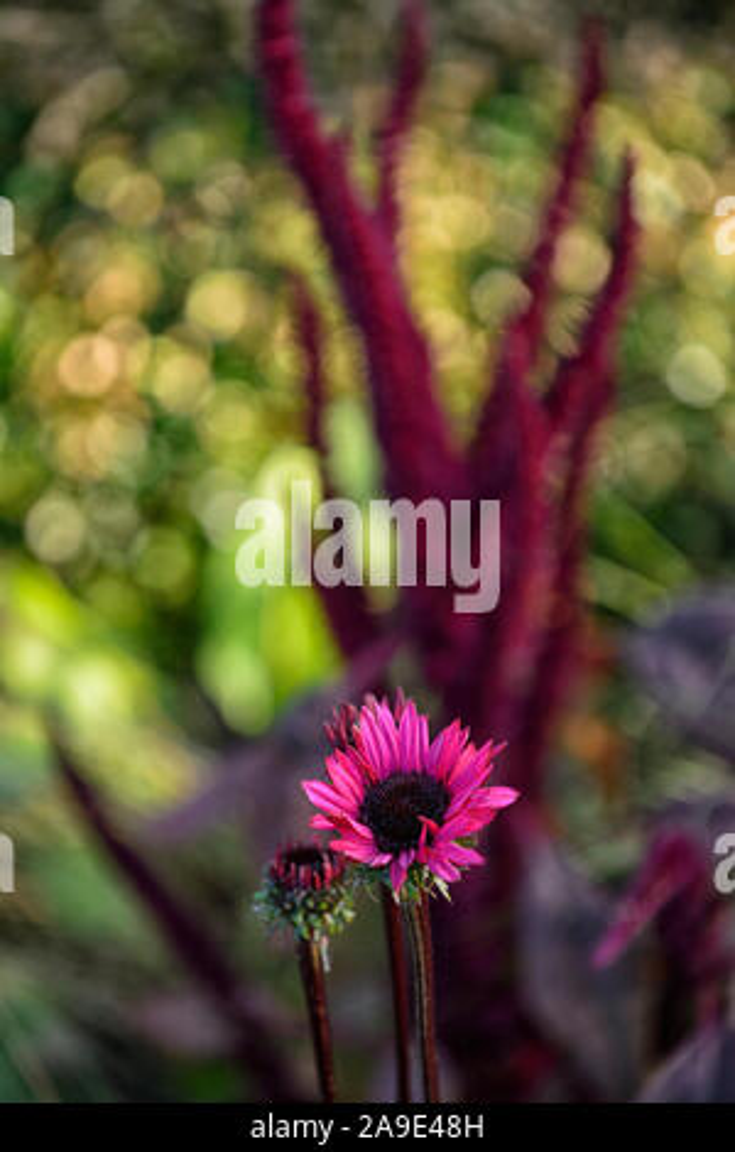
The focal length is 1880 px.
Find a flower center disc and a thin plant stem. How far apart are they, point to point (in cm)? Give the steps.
Flower center disc: pixel (403, 810), depth ≈ 57.7 cm
Thin plant stem: pixel (398, 993), depth ≈ 68.1 cm
Difference across the image ≈ 8.0 cm
Depth difference = 68.1 - 57.7 = 10.4 cm
Straight-line distance = sqrt(difference across the image^2 + depth difference^2) = sqrt(8.0^2 + 10.4^2) = 13.1 cm
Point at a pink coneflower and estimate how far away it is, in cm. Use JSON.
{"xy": [407, 792], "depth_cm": 58.6}
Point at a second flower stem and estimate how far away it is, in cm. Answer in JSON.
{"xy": [425, 991], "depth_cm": 62.0}
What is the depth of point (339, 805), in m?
0.585
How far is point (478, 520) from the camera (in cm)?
89.8
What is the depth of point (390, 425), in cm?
88.0
